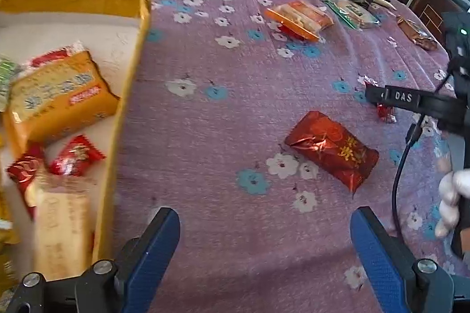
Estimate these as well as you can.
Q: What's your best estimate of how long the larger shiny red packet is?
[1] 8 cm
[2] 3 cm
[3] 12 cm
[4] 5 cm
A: [1]
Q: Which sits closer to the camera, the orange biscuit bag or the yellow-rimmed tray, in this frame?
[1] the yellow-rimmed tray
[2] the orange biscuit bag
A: [2]
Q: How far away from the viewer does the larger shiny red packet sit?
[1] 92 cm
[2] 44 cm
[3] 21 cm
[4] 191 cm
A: [3]
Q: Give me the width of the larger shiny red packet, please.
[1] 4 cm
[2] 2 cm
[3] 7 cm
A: [1]
